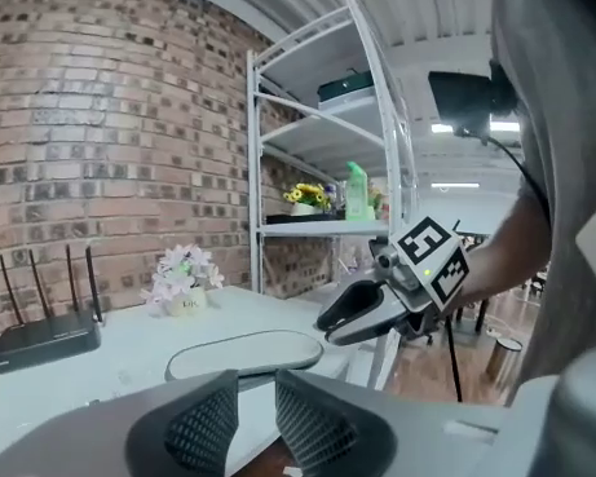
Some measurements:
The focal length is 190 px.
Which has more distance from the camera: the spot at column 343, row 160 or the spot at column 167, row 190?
the spot at column 343, row 160

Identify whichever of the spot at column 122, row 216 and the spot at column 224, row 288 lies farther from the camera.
the spot at column 224, row 288

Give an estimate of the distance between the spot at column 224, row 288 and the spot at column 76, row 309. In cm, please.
54.4 centimetres

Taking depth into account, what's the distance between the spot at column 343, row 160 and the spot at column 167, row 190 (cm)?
97.7 centimetres

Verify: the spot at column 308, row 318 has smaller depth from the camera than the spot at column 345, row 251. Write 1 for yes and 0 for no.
1

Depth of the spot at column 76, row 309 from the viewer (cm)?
28.8 centimetres

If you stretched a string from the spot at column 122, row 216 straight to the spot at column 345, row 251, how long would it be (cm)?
179.7 centimetres

